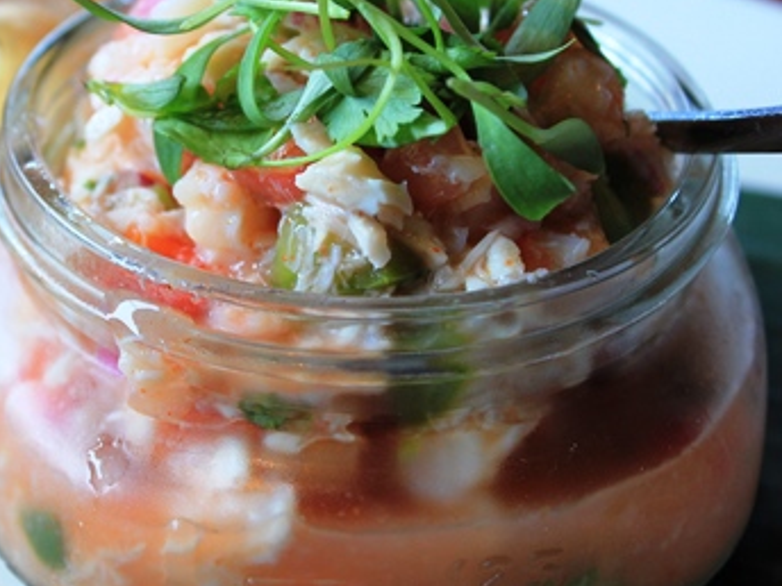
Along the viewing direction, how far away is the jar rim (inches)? Roughly 9.3 in
